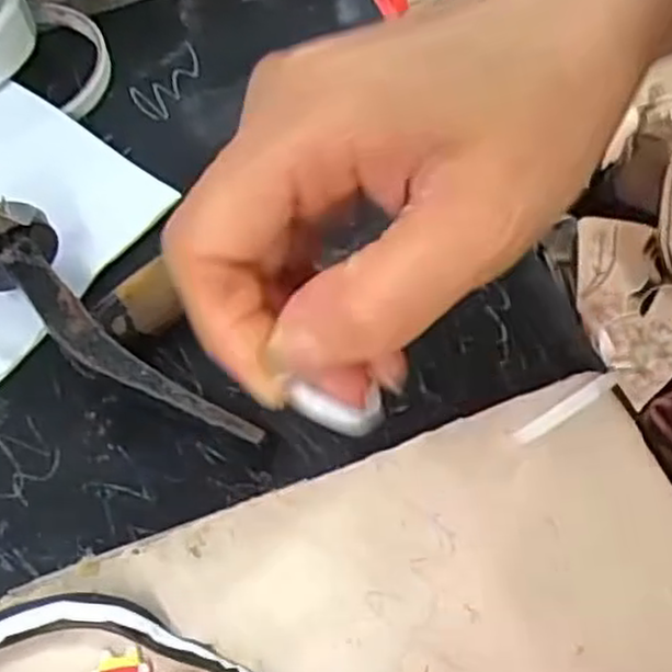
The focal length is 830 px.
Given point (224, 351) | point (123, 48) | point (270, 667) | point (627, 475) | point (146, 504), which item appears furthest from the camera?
point (123, 48)

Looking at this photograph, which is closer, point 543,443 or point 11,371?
point 543,443

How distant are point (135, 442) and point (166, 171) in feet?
0.412

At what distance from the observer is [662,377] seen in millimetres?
1013

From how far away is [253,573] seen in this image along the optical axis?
23.9 centimetres

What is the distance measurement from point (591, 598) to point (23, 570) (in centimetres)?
18.1

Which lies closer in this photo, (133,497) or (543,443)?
(543,443)

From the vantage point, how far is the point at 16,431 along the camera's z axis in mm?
297

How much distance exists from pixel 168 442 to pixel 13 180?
0.444 feet

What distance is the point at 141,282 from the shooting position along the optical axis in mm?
301

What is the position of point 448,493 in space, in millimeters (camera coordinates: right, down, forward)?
(34, 48, 248)

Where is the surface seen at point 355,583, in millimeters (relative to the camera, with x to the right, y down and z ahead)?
(6, 72, 236)

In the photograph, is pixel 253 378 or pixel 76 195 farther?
pixel 76 195

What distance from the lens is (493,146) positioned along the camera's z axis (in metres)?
0.174

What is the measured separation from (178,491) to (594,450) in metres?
0.138

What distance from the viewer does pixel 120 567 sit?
24.2 centimetres

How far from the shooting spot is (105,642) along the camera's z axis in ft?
0.750

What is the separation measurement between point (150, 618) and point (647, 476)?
0.498 feet

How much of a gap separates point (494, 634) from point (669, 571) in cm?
5.4

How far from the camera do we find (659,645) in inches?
8.80

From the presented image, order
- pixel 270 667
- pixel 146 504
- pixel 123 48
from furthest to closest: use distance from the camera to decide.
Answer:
pixel 123 48, pixel 146 504, pixel 270 667

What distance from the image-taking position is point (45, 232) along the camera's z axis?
12.45 inches

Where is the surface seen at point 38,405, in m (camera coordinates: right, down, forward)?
(-0.111, 0.026, 0.303)
